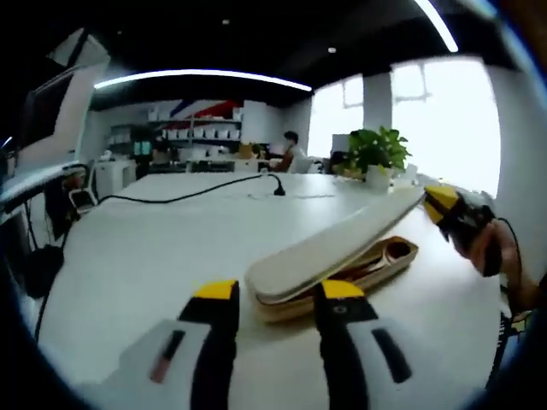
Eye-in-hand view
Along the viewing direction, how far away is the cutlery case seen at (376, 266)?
about 17.7 centimeters
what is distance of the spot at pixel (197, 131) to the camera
about 404.9 centimeters
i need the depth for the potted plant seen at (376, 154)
about 84.1 centimeters
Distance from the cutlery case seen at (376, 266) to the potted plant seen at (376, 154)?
about 85.1 centimeters
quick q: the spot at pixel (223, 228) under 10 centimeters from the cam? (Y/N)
N
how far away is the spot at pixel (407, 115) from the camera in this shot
about 188.6 centimeters
